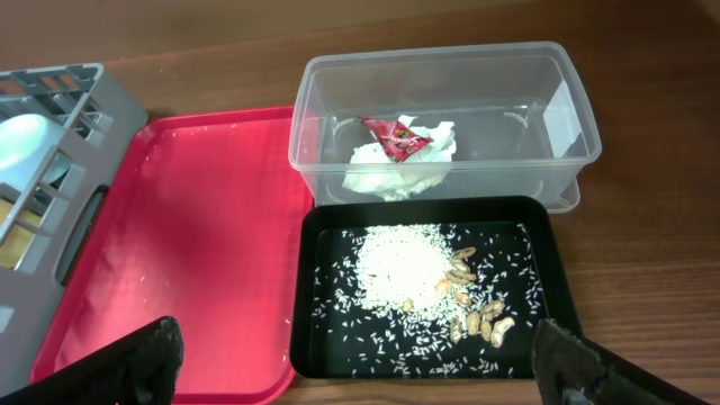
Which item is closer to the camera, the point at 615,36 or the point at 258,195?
the point at 258,195

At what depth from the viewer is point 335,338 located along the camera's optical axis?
0.385 metres

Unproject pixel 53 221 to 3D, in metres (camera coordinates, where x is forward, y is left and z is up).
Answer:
(0.441, 0.370, -0.024)

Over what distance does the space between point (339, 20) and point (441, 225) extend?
454 mm

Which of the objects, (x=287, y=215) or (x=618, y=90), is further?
(x=618, y=90)

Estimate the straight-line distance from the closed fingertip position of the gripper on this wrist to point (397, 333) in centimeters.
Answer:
30.5

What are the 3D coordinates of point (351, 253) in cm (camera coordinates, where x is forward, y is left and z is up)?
(43.1, 0.6, -6.2)

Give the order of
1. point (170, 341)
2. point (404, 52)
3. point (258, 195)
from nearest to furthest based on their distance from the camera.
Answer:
point (170, 341)
point (404, 52)
point (258, 195)

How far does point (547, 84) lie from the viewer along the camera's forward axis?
1.492 feet

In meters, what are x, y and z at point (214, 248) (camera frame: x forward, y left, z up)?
(0.461, 0.180, -0.059)

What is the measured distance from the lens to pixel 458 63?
462mm

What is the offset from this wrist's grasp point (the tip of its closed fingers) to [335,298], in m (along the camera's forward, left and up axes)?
(0.311, 0.023, -0.073)

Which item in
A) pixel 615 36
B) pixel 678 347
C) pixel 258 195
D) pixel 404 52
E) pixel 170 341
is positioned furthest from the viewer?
pixel 615 36

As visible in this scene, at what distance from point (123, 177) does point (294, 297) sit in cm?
34.3

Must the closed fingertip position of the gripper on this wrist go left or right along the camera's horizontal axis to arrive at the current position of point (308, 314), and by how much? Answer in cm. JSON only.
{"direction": "left", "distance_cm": 5.2}

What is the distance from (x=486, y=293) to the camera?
15.29 inches

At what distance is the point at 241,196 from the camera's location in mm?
498

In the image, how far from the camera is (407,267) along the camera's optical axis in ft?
1.355

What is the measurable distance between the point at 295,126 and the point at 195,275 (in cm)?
21.9

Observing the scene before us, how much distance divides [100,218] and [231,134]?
212 millimetres

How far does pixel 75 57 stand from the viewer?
0.723 metres

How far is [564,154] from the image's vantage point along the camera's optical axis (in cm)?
41.1

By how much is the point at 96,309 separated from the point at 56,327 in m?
0.042

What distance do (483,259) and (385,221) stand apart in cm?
11.9

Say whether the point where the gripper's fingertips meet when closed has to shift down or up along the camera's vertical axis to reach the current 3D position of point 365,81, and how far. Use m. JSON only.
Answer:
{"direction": "up", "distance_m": 0.196}

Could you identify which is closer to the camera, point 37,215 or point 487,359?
point 487,359

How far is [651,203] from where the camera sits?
41.8 centimetres
